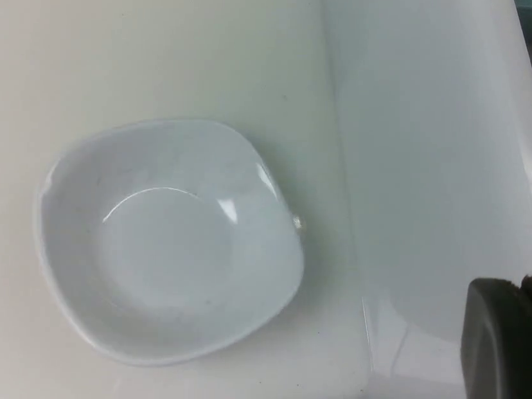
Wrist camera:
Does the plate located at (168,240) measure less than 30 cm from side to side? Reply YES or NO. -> YES
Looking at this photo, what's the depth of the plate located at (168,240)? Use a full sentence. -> The distance from the camera to the plate located at (168,240) is 32.1 cm.
